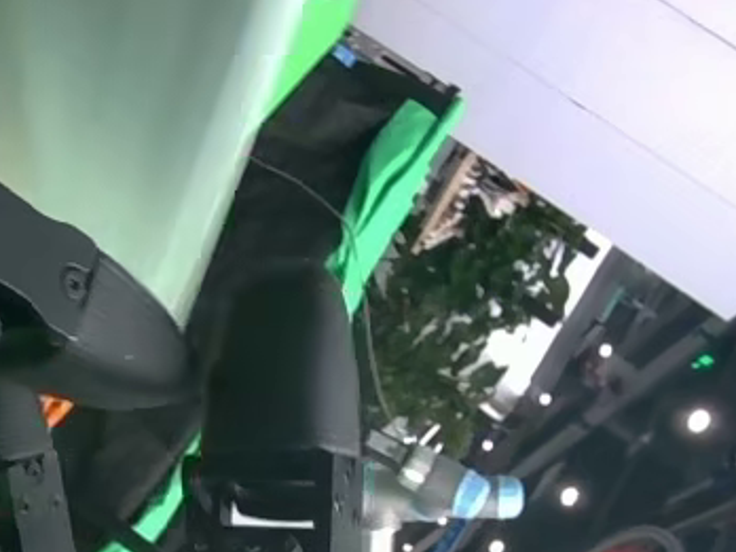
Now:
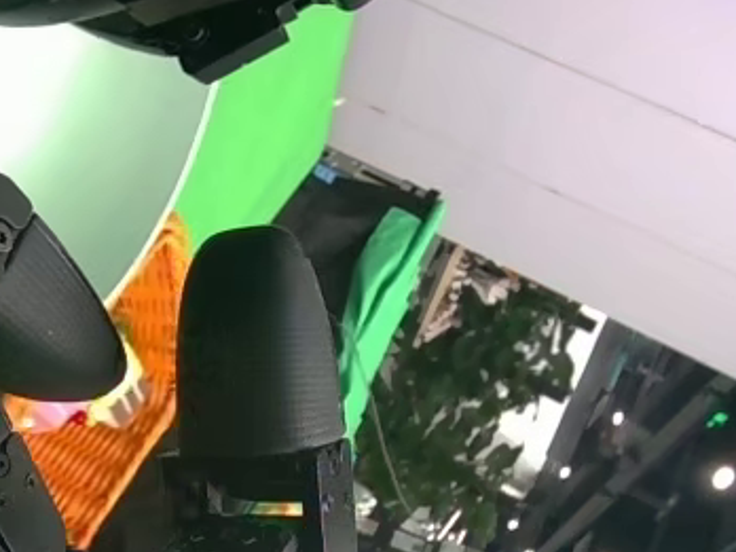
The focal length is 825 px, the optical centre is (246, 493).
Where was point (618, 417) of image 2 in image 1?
[606, 349]
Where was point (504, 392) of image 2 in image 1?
[497, 310]
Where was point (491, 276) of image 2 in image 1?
[500, 188]
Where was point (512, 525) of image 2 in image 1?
[487, 446]
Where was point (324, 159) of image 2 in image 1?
[345, 39]
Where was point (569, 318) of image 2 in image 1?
[573, 241]
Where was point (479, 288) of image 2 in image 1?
[486, 199]
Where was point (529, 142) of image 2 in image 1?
[559, 49]
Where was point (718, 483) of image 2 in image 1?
[692, 425]
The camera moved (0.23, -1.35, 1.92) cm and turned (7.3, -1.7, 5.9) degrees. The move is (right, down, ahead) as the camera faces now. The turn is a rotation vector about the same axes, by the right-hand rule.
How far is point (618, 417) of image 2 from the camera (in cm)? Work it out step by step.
Match in image 1: (606, 349)
Lens distortion: small
Corrected for the turn = (606, 349) rotated by (-7.3, 1.7, -5.9) degrees = (618, 417)
Disparity in x = 618 − 618 = 0 px, too small to triangulate
Depth ≈ 551.6 cm
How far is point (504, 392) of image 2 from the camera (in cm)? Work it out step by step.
Match in image 1: (497, 310)
Lens distortion: small
Corrected for the turn = (497, 310) rotated by (-7.3, 1.7, -5.9) degrees = (504, 391)
Disparity in y = 391 − 392 = -1 px, too small to triangulate
Depth ≈ 441.4 cm
